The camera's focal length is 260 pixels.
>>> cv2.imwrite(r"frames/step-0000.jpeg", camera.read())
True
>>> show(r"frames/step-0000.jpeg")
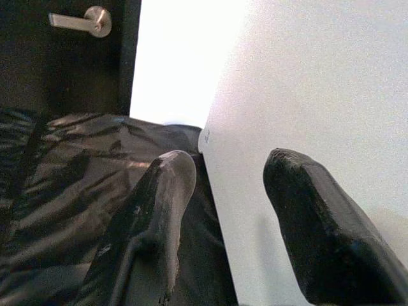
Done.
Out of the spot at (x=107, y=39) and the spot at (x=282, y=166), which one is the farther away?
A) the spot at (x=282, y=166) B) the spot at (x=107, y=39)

B

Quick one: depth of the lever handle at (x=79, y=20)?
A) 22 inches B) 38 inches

A

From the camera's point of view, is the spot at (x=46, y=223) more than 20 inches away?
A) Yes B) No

B

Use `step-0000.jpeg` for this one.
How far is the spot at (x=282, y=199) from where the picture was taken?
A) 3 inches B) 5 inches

A

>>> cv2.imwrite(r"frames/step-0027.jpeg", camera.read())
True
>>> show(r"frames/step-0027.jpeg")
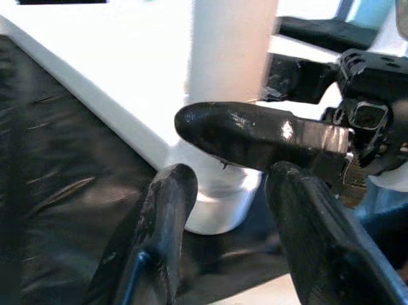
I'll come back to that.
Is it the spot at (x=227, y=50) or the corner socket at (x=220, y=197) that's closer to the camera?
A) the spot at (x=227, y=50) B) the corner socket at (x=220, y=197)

A

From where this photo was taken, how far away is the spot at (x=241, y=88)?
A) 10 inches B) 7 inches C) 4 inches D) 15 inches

C

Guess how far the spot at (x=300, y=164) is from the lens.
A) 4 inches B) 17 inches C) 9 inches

A

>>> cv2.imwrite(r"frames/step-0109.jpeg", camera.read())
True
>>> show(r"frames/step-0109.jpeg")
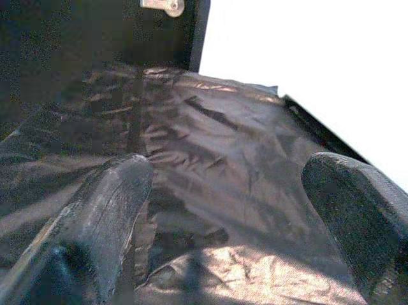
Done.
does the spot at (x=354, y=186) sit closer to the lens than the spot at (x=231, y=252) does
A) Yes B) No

A

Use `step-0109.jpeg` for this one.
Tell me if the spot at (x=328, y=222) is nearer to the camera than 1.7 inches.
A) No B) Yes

A

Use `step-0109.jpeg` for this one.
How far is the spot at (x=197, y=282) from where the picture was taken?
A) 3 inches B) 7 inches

B

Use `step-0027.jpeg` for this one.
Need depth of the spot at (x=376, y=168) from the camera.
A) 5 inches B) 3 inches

A

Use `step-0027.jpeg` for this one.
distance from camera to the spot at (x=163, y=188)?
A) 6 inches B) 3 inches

B

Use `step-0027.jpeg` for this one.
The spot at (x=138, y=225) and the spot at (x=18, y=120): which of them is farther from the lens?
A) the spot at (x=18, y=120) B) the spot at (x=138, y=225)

A

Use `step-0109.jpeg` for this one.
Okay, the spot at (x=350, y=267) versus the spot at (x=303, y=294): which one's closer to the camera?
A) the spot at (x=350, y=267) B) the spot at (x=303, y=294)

A

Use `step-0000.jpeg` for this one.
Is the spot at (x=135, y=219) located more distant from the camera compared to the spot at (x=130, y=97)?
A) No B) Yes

A

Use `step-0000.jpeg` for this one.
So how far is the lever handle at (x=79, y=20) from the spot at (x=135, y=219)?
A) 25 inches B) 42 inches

A

